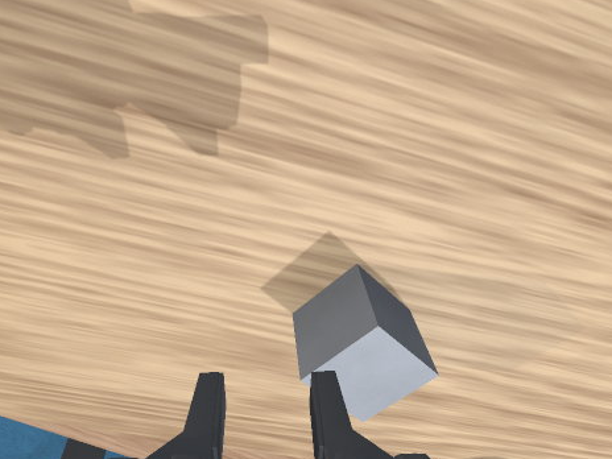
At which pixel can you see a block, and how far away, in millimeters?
(362, 343), 190 millimeters

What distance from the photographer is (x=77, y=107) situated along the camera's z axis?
170mm

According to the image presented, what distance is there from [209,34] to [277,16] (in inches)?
0.99

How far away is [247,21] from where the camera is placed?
0.531 ft

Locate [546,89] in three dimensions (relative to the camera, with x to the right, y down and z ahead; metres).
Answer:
(0.093, -0.055, 0.187)

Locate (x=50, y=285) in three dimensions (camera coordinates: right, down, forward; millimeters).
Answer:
(-121, 27, 210)

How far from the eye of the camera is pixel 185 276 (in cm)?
21.5

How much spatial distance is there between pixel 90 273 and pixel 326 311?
0.368 ft

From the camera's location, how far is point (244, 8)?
0.160 meters

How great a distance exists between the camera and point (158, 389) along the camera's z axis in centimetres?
25.4

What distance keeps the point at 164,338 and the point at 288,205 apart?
0.100m

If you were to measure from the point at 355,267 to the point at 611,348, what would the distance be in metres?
0.164

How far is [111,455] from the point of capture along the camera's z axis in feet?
5.337

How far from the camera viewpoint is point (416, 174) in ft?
0.658

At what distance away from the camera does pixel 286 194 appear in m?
0.199
